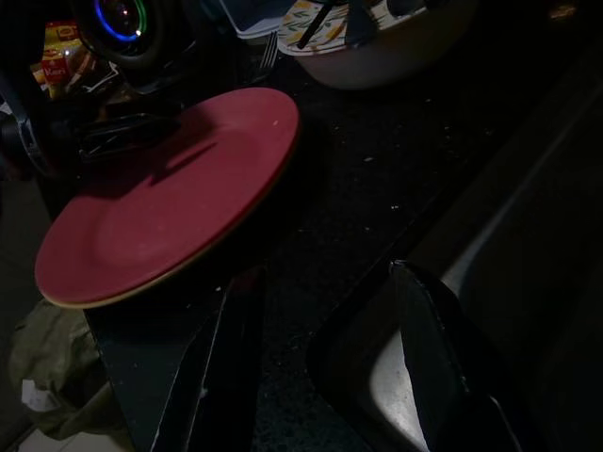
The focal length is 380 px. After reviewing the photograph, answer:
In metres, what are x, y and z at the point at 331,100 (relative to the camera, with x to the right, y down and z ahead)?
(0.025, -0.089, 0.290)

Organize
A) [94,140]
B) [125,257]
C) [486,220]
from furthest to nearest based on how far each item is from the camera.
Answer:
[94,140]
[125,257]
[486,220]

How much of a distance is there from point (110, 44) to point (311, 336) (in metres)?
0.476

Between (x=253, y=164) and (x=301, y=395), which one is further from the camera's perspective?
(x=253, y=164)

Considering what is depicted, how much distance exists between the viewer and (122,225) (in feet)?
0.867

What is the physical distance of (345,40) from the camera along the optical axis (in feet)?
0.720

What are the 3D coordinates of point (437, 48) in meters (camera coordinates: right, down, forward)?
(0.087, -0.105, 0.237)

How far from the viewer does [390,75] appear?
247 millimetres

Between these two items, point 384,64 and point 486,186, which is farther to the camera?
point 384,64

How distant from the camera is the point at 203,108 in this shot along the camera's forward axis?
12.84 inches

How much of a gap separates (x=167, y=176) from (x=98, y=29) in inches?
11.89

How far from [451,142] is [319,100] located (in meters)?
0.126

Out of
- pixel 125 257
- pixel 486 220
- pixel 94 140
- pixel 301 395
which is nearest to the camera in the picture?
pixel 301 395

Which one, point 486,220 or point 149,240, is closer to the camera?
point 486,220

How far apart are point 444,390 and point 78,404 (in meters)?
0.996

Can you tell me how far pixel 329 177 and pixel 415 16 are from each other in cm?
9.8

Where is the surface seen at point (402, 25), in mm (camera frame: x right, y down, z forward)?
(57, -105, 209)

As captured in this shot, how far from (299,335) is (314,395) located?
0.025 metres

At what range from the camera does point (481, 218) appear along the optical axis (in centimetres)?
17.8

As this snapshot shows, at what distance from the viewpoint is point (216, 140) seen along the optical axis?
298mm

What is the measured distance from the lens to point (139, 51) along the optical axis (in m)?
0.475

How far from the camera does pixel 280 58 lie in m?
0.407

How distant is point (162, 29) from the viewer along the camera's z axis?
1.508ft
